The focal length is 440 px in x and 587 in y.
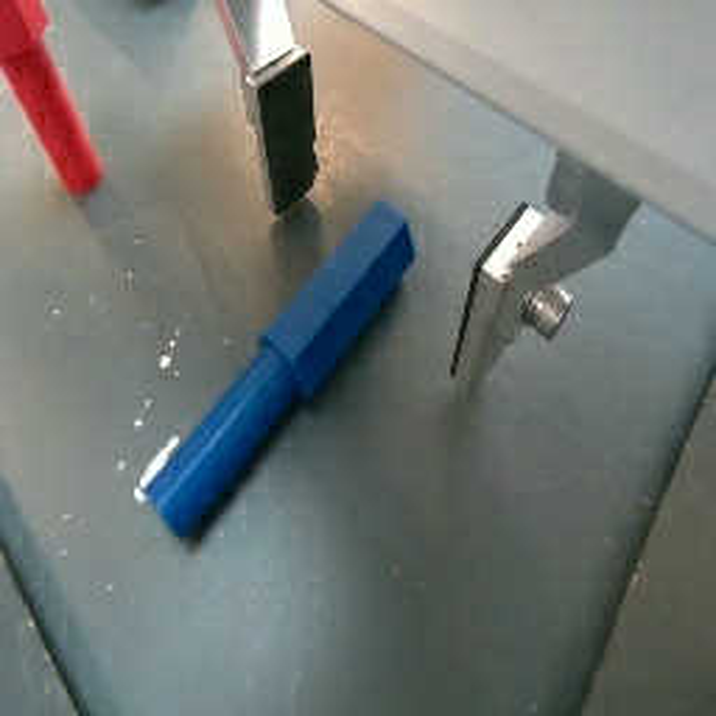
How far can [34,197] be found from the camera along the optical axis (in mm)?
173

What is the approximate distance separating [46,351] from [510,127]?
0.644ft

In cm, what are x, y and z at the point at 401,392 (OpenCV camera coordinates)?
(1.7, 0.9, 14.3)

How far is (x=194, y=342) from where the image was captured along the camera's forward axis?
0.487 ft

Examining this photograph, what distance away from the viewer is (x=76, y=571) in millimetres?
120

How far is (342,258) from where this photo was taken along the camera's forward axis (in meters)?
0.138

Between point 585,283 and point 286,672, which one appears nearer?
point 286,672

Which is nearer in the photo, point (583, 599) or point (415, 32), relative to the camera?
point (415, 32)

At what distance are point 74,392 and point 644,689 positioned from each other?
17.1 centimetres

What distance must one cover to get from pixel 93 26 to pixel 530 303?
234 mm

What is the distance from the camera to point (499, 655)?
0.373 ft

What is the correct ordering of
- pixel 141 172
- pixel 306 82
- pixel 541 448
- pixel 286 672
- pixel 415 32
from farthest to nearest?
pixel 141 172, pixel 306 82, pixel 541 448, pixel 286 672, pixel 415 32

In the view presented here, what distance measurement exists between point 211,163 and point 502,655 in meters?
0.169

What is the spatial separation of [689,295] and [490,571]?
11.3 cm

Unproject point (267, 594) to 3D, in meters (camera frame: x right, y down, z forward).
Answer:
(-0.023, 0.048, 0.119)

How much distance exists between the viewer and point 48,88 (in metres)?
0.147

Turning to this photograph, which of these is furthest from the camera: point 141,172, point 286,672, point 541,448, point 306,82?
point 141,172

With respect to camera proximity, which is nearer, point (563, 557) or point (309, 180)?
point (563, 557)

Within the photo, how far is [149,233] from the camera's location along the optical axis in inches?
6.56

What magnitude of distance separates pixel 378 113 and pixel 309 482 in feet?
0.429

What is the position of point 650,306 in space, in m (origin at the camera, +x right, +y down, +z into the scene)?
(0.110, -0.014, 0.158)

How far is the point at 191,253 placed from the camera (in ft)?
0.535

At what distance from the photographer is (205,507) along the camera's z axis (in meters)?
0.118
